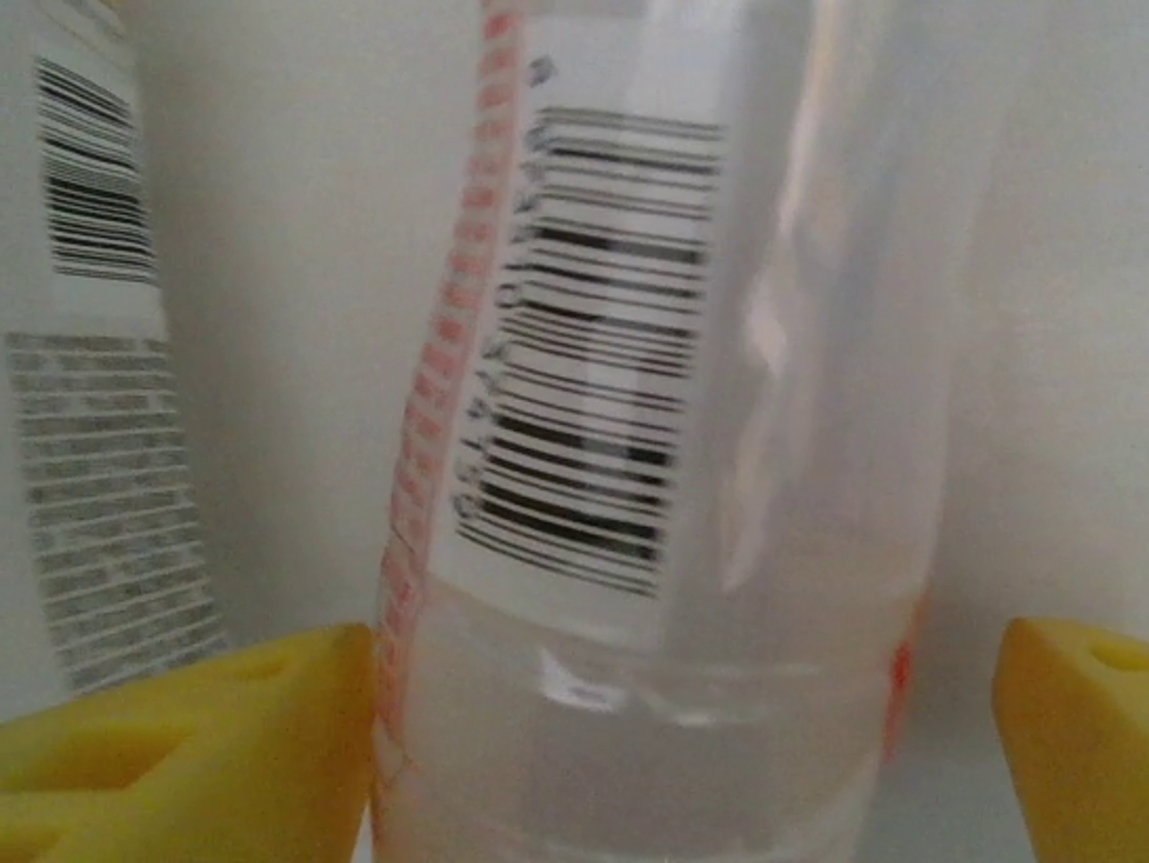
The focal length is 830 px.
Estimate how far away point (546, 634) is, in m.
0.068
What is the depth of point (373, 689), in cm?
9.0
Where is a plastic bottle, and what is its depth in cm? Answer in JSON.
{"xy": [670, 468], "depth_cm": 6.7}
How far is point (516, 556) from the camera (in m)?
0.068
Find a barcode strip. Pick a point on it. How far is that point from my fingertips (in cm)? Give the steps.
Where the fingertips would meet: pixel (688, 664), depth ≈ 9.4 cm
Barcode strip: pixel (91, 169), depth ≈ 10.4 cm
Ahead = object depth − fingertip depth = 10.4 − 9.4 = 1.0 cm
Right of the fingertips ≈ -7.6 cm
Down from the fingertips ≈ -5.9 cm
Total distance = √(ahead² + right² + down²) = √(1.0² + (-7.6)² + (-5.9)²) = 9.7 cm
